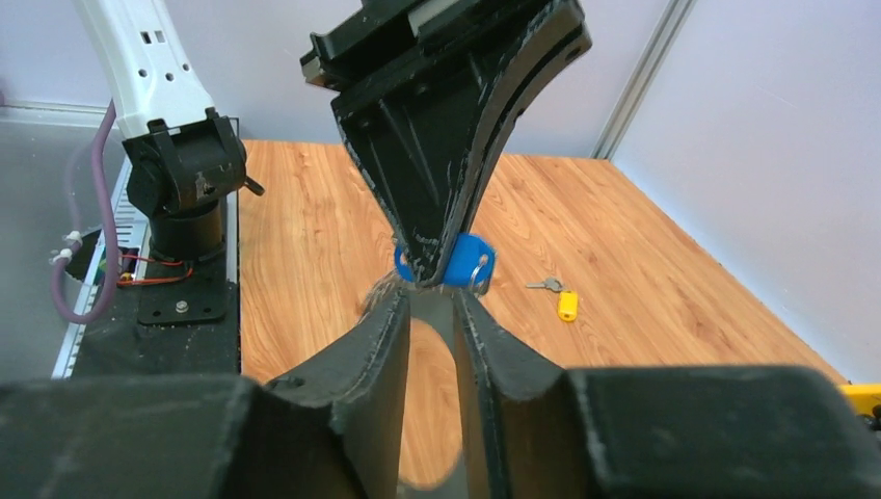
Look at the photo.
- The yellow key near (x=567, y=306): nearer than 20 centimeters to the end effector's fingertips? True or false?
- False.
